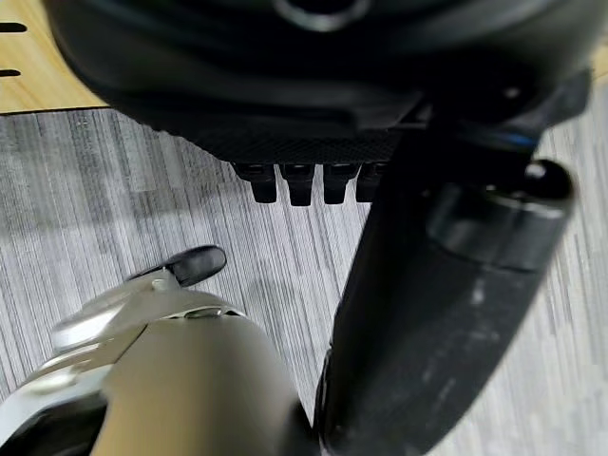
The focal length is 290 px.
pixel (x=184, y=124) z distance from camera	7.0 cm
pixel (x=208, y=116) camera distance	6.5 cm
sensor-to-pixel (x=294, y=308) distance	66.2 cm
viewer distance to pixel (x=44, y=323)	51.3 cm
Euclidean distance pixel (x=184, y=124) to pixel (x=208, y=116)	0.9 cm
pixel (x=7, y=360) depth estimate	49.3 cm
